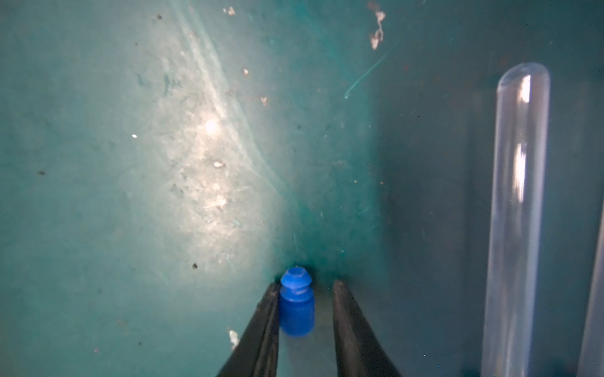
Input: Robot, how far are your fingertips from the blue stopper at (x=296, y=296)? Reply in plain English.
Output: From the end effector fingertips to the blue stopper at (x=296, y=296) it is 1.1 cm.
